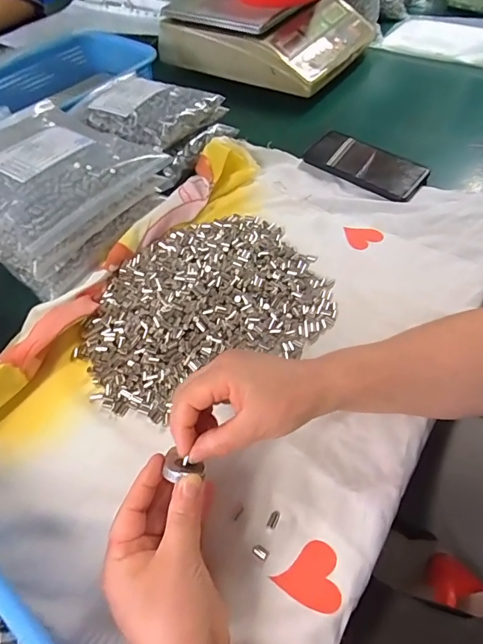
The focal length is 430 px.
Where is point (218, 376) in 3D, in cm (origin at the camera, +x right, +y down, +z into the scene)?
(-1.5, 3.6, 29.5)

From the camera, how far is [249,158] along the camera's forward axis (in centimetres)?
58.8

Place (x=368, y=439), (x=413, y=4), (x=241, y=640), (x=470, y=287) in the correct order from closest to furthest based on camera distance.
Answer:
(x=241, y=640) < (x=368, y=439) < (x=470, y=287) < (x=413, y=4)

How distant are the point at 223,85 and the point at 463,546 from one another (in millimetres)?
806

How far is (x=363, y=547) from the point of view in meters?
0.31

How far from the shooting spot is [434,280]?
451 mm

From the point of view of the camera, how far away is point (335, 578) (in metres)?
0.30

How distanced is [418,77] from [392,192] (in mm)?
374

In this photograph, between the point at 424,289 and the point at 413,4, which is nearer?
the point at 424,289

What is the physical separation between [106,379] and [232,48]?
598 mm

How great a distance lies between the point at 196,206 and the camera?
0.53 m

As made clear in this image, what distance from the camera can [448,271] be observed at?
0.46 meters

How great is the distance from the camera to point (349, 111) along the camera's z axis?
725 mm

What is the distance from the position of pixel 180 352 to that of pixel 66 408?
11.6 centimetres

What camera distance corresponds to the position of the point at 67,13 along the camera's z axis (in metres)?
1.06

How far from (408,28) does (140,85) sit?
1.921 feet

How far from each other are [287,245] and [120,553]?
357mm

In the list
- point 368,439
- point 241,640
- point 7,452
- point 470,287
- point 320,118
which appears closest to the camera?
point 241,640

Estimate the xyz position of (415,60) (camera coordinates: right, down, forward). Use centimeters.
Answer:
(32.7, -49.0, 78.4)

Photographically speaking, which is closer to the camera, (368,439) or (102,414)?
(368,439)

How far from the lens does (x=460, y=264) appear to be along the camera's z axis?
1.519ft

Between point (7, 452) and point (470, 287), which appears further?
point (470, 287)

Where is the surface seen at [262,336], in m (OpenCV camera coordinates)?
(0.022, 0.014, 0.431)
